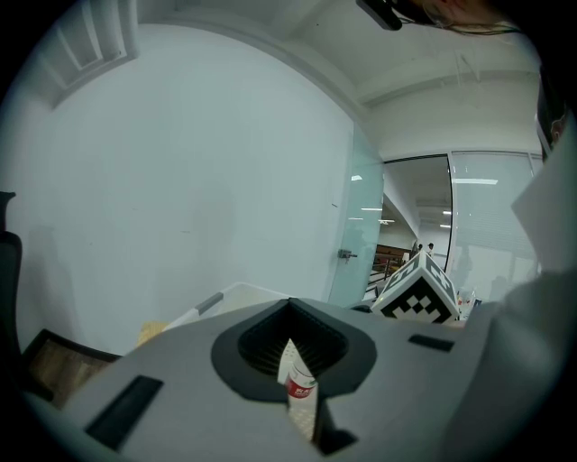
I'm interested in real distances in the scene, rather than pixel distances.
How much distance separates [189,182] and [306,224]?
795 millimetres

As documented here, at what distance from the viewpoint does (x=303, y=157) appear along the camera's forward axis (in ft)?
3.094

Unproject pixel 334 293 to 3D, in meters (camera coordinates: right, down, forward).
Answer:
(0.429, 0.576, 1.160)

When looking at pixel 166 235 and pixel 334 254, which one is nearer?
pixel 166 235

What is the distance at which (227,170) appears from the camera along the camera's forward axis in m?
0.672

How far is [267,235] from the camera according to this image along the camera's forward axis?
855mm

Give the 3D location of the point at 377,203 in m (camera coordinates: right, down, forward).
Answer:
(1.130, -0.356, 1.542)

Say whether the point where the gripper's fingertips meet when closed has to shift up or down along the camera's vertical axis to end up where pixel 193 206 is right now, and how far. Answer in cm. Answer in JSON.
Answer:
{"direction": "up", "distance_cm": 18.0}

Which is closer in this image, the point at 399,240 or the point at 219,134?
the point at 219,134

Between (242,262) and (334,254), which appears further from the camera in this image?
(334,254)

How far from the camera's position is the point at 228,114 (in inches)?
24.08

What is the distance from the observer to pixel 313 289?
45.94 inches

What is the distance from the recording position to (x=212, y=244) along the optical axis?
673 millimetres

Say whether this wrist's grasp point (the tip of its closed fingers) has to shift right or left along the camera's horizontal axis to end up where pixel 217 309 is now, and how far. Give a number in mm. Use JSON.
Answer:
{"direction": "left", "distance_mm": 156}

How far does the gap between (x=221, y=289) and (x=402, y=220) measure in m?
4.372

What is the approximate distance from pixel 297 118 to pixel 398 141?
170.4 cm

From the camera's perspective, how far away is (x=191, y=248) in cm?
61.3

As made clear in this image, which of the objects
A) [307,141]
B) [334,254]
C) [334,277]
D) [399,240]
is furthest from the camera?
[399,240]

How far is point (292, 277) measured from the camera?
3.321 ft

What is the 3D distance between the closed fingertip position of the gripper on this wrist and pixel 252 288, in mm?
288

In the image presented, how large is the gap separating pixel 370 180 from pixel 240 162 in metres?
1.455

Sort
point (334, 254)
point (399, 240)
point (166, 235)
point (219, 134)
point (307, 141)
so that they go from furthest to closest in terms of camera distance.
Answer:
point (399, 240) > point (334, 254) > point (307, 141) > point (219, 134) > point (166, 235)

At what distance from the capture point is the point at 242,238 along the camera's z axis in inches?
30.24

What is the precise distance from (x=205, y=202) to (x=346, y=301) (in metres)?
1.574

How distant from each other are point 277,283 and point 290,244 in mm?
295

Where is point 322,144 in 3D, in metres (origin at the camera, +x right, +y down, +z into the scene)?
(0.290, -0.743, 1.039)

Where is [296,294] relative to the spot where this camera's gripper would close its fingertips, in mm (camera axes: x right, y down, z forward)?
(55, 465, 946)
